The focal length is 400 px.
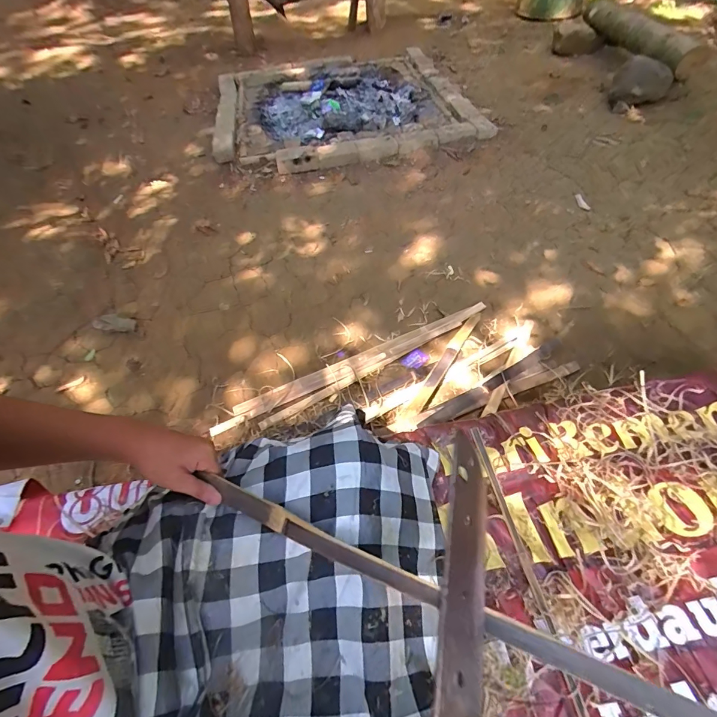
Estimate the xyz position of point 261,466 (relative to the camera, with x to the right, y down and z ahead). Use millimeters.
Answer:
(-123, 136, 499)

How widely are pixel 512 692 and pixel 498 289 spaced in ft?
4.031

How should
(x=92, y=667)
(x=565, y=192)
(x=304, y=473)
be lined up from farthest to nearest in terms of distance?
1. (x=565, y=192)
2. (x=304, y=473)
3. (x=92, y=667)

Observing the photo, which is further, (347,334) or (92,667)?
(347,334)

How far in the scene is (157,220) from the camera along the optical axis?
6.708 feet

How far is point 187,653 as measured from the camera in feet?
1.282

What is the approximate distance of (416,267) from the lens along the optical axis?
61.58 inches

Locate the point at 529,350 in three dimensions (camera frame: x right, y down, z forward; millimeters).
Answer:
(552, -26, 1277)

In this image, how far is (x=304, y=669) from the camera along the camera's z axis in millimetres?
396

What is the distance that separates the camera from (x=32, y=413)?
0.403m

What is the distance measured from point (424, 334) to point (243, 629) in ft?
3.503

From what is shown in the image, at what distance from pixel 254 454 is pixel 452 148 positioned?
192.7cm

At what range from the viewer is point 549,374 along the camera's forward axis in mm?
1217

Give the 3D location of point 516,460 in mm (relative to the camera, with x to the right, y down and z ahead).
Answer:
(264, 171, 662)

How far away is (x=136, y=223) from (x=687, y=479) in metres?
2.473

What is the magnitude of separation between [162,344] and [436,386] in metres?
1.034

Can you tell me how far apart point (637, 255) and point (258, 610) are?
1.721 metres

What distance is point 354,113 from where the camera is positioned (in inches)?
87.02

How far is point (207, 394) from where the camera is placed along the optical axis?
4.347 feet

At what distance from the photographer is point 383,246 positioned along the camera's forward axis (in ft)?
5.503

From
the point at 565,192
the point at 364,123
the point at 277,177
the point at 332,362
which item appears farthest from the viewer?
the point at 364,123

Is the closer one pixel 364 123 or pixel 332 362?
pixel 332 362

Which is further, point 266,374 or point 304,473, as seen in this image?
point 266,374
